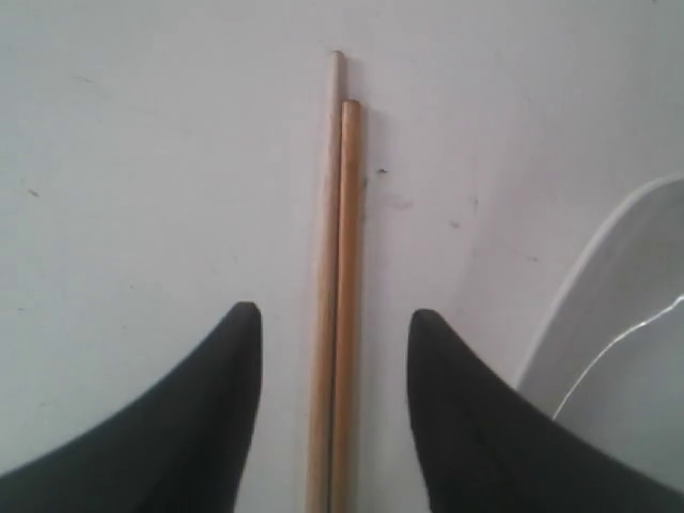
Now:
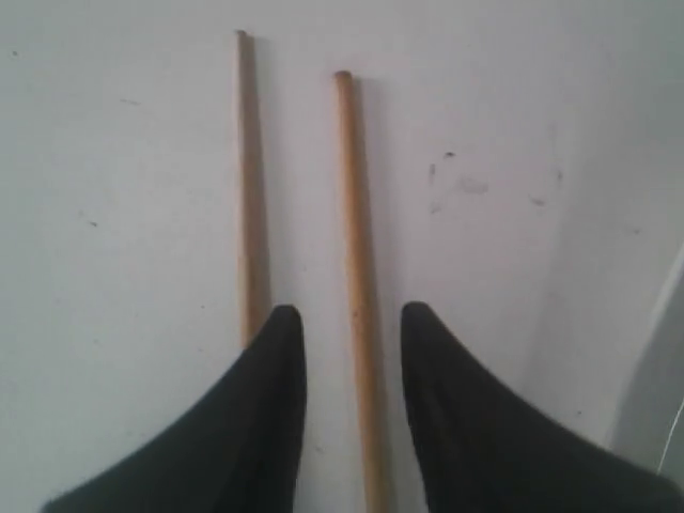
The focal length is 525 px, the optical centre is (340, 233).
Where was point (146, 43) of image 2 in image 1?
[114, 54]
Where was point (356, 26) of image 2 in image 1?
[310, 51]
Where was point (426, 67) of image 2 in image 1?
[372, 93]
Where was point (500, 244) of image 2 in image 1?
[430, 255]
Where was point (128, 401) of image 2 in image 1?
[75, 389]
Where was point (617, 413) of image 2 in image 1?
hidden
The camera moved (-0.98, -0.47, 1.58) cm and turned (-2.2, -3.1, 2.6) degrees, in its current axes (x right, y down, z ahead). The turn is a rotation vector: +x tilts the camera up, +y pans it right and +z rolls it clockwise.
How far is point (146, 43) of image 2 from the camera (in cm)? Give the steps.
Same point in image 1: (114, 54)
Lens distortion: small
Corrected for the turn = (114, 54) rotated by (2.2, 3.1, -2.6) degrees = (136, 45)
Shift in x = 136 - 146 = -10 px
Pixels from centre = 136 - 340 = -204 px
Depth = (focal length * move right - pixels from centre * move ahead) / shift = (525 * (-0.98) - (-204) * 1.58) / (-10) = (-514.5 - (-322.32)) / (-10) = -192.18 / (-10) = 19.2 cm
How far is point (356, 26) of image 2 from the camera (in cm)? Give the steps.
Same point in image 1: (310, 51)
Lens distortion: small
Corrected for the turn = (310, 51) rotated by (2.2, 3.1, -2.6) degrees = (329, 29)
Shift in x = 329 - 356 = -27 px
Pixels from centre = 329 - 340 = -11 px
Depth = (focal length * move right - pixels from centre * move ahead) / shift = (525 * (-0.98) - (-11) * 1.58) / (-27) = (-514.5 - (-17.38)) / (-27) = -497.12 / (-27) = 18.4 cm
